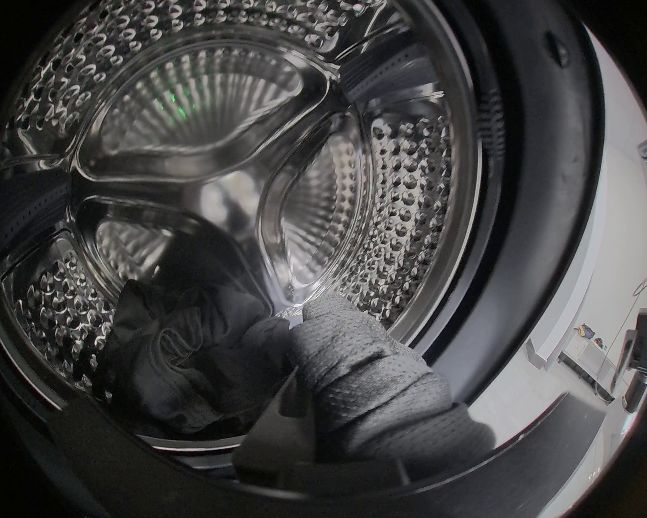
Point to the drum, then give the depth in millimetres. (x=202, y=134), 152 millimetres
